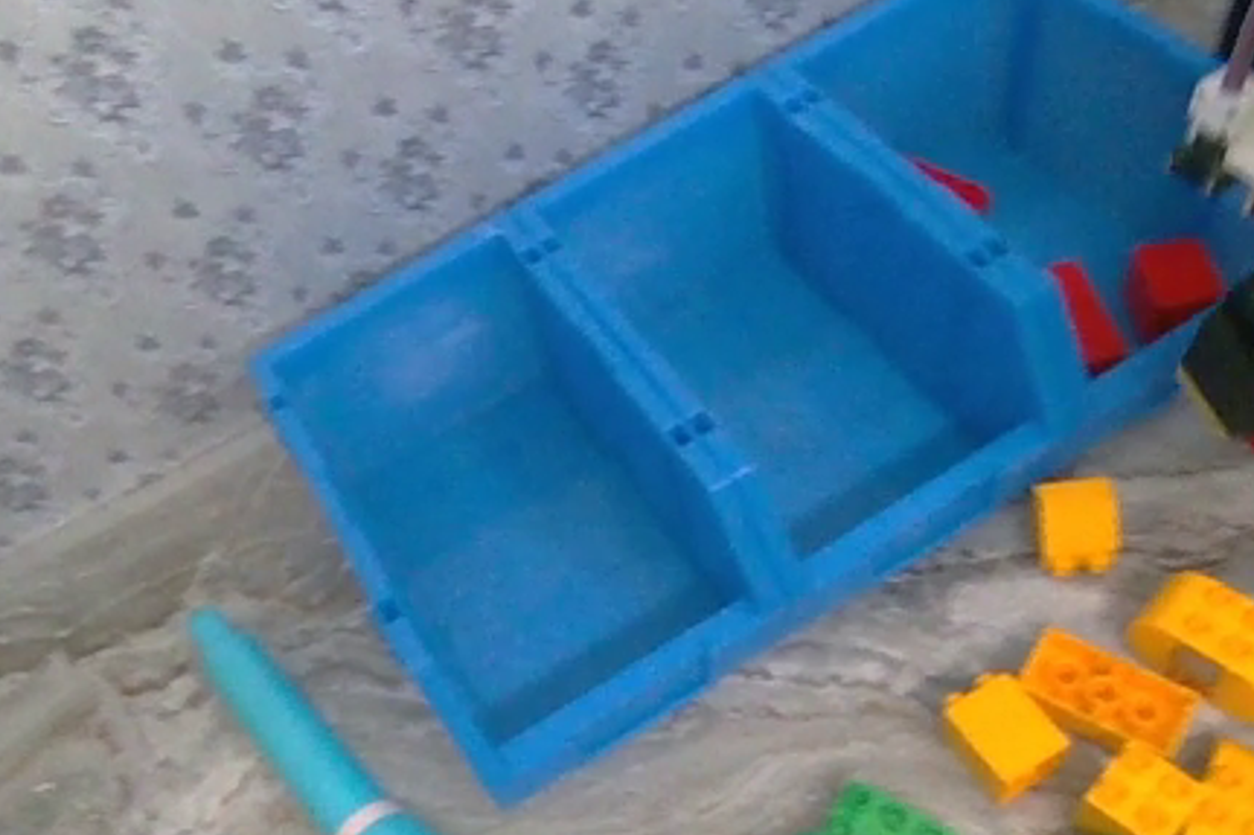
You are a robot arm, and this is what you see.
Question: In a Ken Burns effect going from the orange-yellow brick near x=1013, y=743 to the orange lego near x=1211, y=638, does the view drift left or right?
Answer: right

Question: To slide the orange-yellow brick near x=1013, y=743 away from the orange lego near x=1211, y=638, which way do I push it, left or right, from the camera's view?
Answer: left

